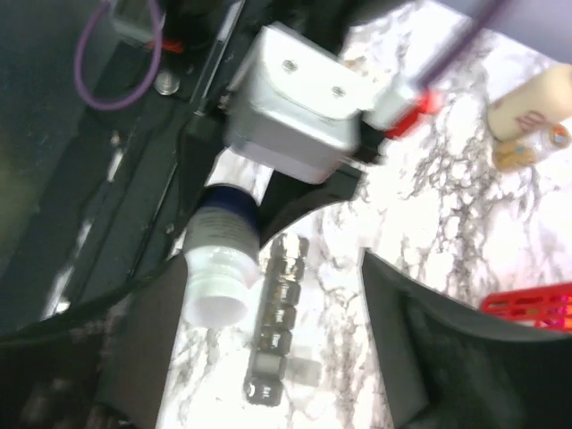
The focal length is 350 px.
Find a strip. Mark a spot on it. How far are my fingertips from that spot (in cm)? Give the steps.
Where the fingertips would meet: pixel (274, 262), depth ≈ 14.9 cm
Strip: pixel (277, 313), depth ≈ 41.9 cm
Forward = object depth - fingertip depth = 41.9 - 14.9 = 27.0 cm
Right of the fingertips ≈ -0.7 cm
Down from the fingertips ≈ 9.6 cm
Straight-line distance = √(forward² + right² + down²) = √(27.0² + (-0.7)² + 9.6²) = 28.7 cm
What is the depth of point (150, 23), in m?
0.469
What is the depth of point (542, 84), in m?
0.479
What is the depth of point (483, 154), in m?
0.561
